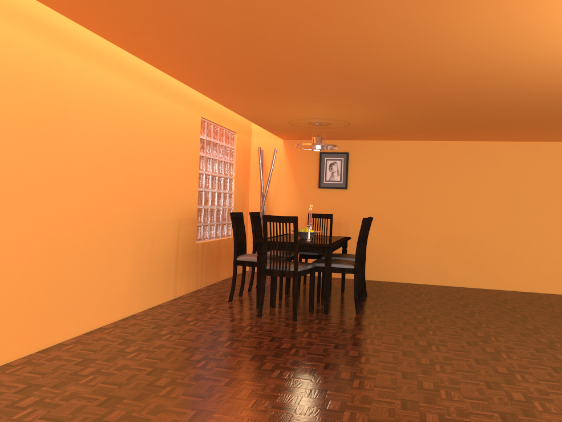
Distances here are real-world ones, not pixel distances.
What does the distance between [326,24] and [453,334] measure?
2441mm

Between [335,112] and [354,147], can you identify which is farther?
[354,147]

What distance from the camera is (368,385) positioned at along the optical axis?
8.30 feet

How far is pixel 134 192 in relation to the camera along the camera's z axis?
3.80 metres

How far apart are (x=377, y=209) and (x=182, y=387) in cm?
423

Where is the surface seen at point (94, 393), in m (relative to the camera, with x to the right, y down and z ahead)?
(-0.84, 0.82, 2.28)

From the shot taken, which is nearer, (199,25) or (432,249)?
(199,25)

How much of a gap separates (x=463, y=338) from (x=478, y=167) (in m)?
2.94

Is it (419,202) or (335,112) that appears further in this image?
(419,202)

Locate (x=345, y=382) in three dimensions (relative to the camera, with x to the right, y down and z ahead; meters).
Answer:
(0.33, 0.87, 2.57)

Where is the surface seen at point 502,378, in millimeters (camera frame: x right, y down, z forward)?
(1196, 901, 2734)

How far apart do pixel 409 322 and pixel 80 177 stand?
2.65 metres

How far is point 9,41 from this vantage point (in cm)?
256

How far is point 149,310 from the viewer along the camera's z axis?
401 cm

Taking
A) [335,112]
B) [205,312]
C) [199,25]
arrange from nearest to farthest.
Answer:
1. [199,25]
2. [205,312]
3. [335,112]

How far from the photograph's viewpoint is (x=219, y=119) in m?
5.44

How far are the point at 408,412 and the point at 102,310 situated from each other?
7.16ft

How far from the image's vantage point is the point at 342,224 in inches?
248

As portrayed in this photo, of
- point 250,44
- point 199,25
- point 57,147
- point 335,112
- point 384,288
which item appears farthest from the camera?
point 384,288

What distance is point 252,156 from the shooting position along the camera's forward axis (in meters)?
6.58

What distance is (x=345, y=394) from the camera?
2.39m

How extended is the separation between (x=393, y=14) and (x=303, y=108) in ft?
7.15

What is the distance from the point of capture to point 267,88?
12.0 ft
